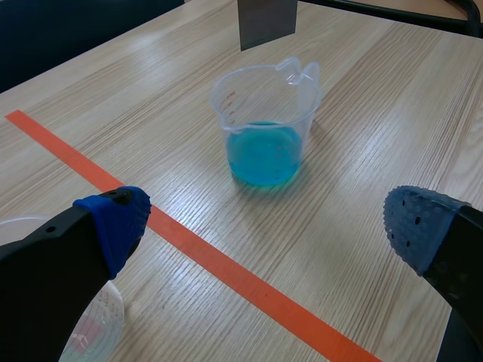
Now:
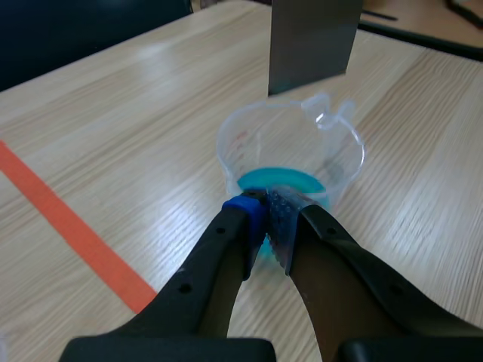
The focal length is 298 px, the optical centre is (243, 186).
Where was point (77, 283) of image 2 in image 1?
hidden
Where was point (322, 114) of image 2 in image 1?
[293, 74]
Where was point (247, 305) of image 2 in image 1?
[242, 222]
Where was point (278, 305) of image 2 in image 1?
[265, 220]
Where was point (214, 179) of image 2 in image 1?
[212, 137]
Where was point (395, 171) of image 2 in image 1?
[361, 122]
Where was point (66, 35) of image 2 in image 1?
[75, 28]
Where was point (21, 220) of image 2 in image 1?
[60, 176]
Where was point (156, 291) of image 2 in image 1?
[172, 217]
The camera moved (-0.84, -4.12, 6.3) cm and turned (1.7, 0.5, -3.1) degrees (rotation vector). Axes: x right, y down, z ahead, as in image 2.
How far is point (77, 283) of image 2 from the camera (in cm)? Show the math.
Same point in image 1: hidden, so can't triangulate
Depth by eye ~ 21.5 cm
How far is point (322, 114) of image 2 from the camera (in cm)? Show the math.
Same point in image 1: (293, 74)
Lens distortion: small
With the camera's turn undone = (293, 74) rotated by (-1.7, -0.5, 3.1) degrees = (295, 87)
Disparity in x = 295 - 322 = -27 px
Pixels from centre = 295 - 243 = 52 px
Depth = (focal length * move right - pixels from centre * move ahead) / disparity = (298 * (-0.84) - 52 * 6.3) / (-27) = (-250.32 - 327.6) / (-27) = -577.92 / (-27) = 21.4 cm
